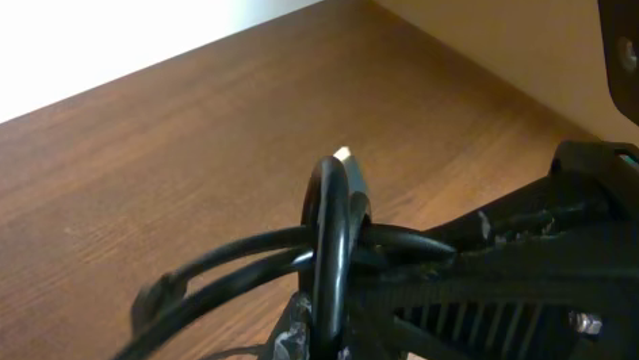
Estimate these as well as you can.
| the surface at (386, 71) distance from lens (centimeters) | 76 |
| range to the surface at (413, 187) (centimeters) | 60 |
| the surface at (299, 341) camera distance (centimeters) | 7 |
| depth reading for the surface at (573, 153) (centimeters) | 15 |
